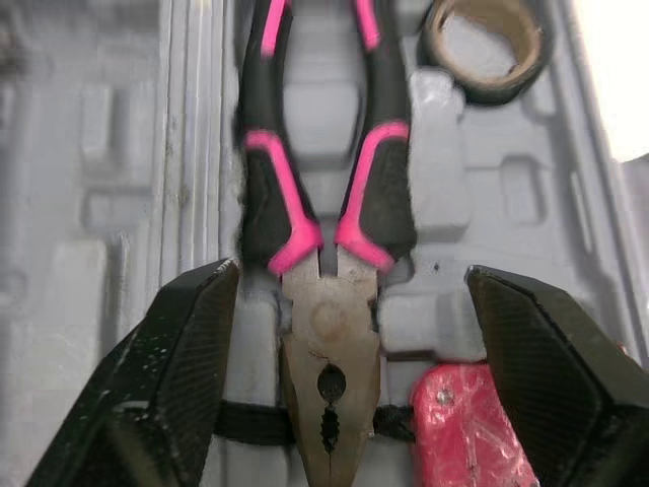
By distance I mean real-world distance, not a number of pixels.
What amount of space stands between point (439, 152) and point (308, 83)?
5.0 cm

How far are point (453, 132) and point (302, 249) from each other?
0.205ft

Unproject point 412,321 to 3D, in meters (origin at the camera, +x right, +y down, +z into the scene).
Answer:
(0.025, 0.022, 0.112)

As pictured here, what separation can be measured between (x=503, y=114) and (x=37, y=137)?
153 millimetres

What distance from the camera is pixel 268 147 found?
11.5 centimetres

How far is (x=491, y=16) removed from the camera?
13.8 cm

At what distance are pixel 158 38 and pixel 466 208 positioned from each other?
11.7cm

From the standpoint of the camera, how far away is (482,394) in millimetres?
100

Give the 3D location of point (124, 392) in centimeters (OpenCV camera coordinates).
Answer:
(-2.9, 2.2, 5.7)

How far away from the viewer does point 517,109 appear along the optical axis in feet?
0.428

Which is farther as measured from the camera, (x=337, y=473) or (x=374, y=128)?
(x=374, y=128)

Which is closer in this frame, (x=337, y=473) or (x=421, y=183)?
(x=337, y=473)

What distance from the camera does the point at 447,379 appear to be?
103mm

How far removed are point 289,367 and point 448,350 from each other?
0.044 m

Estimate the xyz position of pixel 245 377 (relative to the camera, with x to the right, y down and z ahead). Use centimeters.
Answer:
(-2.1, 3.6, 10.5)

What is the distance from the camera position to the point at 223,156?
0.391ft

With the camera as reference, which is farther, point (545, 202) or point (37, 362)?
point (545, 202)

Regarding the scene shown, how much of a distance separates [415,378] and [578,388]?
2.13 inches

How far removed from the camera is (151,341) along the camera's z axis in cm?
6.5

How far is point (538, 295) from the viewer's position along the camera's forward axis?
7.7 cm

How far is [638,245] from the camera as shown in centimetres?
10.7
